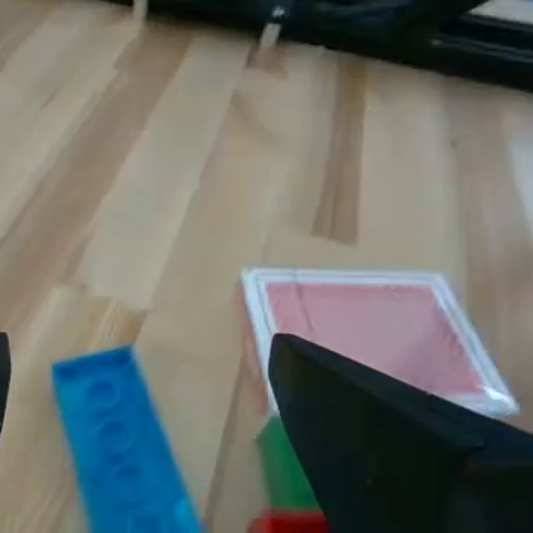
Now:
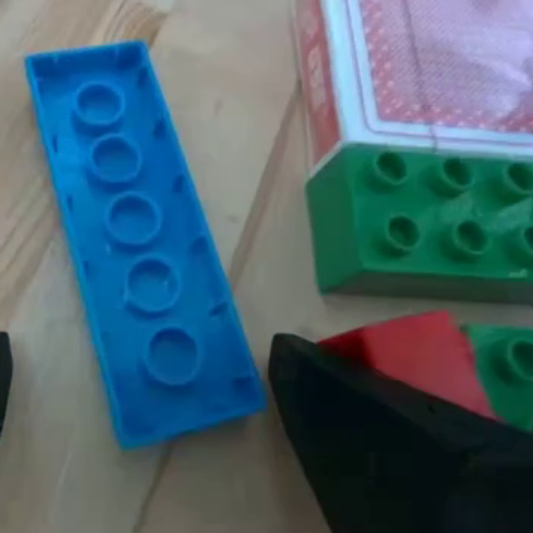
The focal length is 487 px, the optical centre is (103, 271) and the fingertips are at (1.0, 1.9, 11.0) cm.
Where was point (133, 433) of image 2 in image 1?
out of view
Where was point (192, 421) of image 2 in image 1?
out of view
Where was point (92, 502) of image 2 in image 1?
out of view
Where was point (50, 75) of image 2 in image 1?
[67, 374]
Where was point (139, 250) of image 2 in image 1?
[135, 509]
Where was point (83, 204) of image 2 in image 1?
[93, 472]
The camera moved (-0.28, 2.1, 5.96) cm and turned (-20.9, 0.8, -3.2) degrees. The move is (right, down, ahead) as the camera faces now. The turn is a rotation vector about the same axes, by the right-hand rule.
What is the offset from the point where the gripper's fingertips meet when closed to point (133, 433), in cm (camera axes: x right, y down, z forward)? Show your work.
In image 1: out of view, so can't triangulate
Depth ≈ 9.9 cm
Right of the camera = (x - centre x) * depth / focal length = (133 - 103) * 9.9 / 487 = 0.6 cm
Down from the camera = (y - centre y) * depth / focal length = (433 - 271) * 9.9 / 487 = 3.3 cm
From the fingertips = (right, down, depth) - fingertips = (0.6, 3.3, 9.9) - (1.0, 1.9, 11.0) = (-0.4, 1.4, -1.1) cm
Would the fingertips close on that exact spot? yes
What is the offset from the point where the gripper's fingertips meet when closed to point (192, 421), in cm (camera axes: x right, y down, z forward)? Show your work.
In image 1: out of view, so can't triangulate
Depth ≈ 10.0 cm
Right of the camera = (x - centre x) * depth / focal length = (192 - 103) * 10.0 / 487 = 1.8 cm
Down from the camera = (y - centre y) * depth / focal length = (421 - 271) * 10.0 / 487 = 3.1 cm
From the fingertips = (right, down, depth) - fingertips = (1.8, 3.1, 10.0) - (1.0, 1.9, 11.0) = (0.8, 1.2, -1.0) cm
Would the fingertips close on that exact spot? yes
